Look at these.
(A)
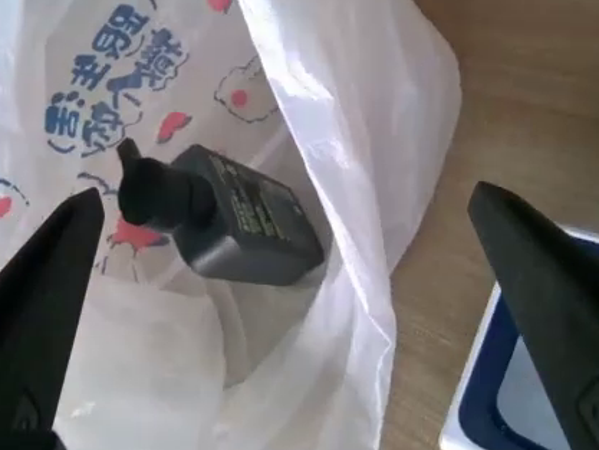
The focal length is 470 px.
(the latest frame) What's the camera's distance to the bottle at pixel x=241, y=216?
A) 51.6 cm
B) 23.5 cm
B
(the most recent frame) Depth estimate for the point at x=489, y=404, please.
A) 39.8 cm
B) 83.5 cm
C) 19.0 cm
C
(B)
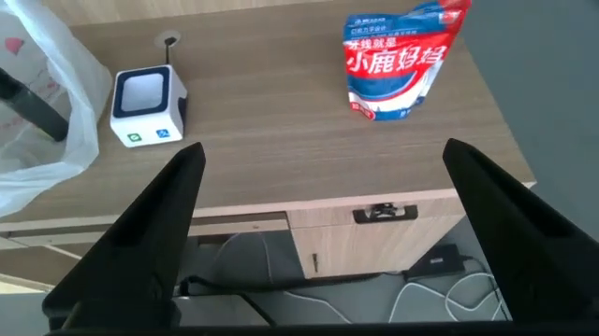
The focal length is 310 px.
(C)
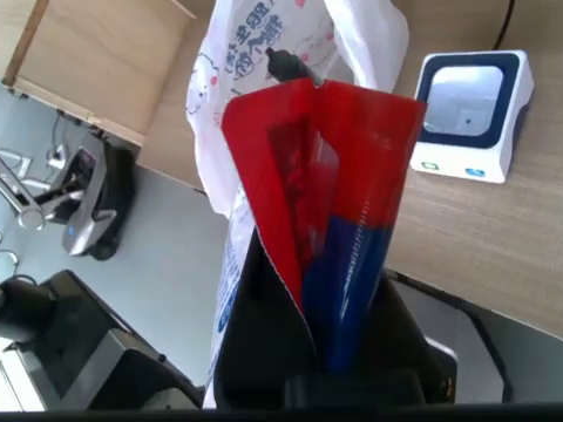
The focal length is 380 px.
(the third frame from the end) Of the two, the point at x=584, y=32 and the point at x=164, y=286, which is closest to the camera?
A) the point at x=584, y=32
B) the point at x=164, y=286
A
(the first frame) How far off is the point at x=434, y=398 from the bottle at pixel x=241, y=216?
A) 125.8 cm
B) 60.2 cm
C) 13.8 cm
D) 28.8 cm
C
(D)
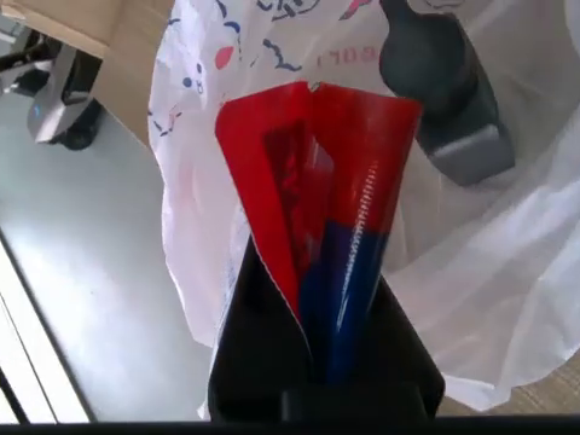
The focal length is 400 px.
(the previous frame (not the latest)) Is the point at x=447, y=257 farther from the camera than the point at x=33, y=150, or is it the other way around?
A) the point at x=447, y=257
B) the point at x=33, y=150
B
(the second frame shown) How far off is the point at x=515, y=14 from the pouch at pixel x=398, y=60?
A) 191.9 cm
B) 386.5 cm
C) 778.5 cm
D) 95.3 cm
A
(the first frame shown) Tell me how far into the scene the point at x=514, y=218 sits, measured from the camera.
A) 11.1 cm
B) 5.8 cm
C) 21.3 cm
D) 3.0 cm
A
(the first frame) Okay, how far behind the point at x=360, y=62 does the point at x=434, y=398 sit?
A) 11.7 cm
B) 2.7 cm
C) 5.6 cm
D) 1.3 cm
C
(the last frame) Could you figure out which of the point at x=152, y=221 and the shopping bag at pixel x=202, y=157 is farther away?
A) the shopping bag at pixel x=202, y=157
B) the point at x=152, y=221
B
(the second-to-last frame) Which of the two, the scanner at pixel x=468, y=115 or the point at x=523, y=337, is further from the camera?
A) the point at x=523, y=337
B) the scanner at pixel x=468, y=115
A
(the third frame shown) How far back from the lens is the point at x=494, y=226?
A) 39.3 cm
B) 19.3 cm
A
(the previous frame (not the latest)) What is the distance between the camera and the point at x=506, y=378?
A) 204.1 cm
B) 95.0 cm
B
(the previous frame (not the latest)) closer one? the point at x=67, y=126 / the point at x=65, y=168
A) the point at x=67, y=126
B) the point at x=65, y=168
B
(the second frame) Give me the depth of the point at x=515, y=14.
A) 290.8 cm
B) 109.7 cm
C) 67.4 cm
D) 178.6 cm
D
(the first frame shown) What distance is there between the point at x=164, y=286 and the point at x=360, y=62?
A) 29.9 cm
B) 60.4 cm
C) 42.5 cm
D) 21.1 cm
D
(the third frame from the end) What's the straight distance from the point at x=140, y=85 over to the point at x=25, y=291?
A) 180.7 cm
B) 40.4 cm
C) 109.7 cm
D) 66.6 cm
C
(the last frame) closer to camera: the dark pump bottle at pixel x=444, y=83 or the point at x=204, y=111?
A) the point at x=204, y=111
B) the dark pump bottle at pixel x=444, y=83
B
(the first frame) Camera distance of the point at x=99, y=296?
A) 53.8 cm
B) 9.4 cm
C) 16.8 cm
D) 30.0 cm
D
